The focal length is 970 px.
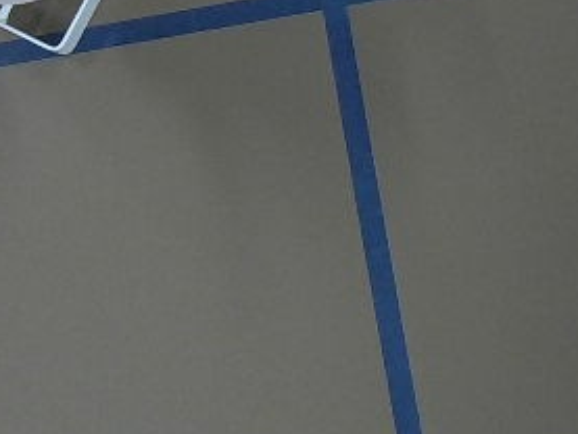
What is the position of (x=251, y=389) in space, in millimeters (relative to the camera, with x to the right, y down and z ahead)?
(-15, 69, 400)

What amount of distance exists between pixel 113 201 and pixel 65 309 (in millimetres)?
48

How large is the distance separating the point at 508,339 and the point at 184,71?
16.9 centimetres

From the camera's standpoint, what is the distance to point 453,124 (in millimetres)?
389

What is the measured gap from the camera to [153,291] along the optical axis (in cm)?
40.0

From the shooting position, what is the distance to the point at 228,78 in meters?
0.394

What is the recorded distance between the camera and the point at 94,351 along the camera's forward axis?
403 mm

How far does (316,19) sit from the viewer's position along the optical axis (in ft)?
1.282

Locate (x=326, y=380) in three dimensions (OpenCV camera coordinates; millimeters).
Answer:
(15, 65, 397)

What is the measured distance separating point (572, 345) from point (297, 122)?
0.141m

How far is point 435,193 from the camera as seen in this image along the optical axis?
0.391 m

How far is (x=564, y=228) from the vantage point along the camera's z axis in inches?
15.28

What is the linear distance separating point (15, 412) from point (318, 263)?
13.7 centimetres

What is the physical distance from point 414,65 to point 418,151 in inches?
1.37

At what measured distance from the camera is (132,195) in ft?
1.309

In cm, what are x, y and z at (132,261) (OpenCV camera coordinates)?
(-6.4, 1.8, 40.0)

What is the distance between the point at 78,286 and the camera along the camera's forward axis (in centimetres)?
40.2

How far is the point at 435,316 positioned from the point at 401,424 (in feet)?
0.148
